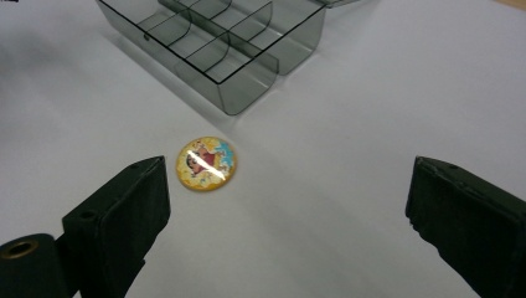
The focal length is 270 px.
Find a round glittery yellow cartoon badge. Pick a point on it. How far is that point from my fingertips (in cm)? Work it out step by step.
Where the fingertips would meet: at (283, 164), depth ≈ 11.2 cm
Round glittery yellow cartoon badge: at (207, 160), depth ≈ 19.5 cm
Ahead = object depth - fingertip depth = 19.5 - 11.2 = 8.3 cm
Right of the fingertips ≈ -4.8 cm
Down from the fingertips ≈ 0.2 cm
Total distance = sqrt(ahead^2 + right^2 + down^2) = sqrt(8.3^2 + (-4.8)^2 + 0.2^2) = 9.6 cm
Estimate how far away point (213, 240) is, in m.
0.171
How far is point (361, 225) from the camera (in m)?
0.171
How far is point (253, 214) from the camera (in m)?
0.179
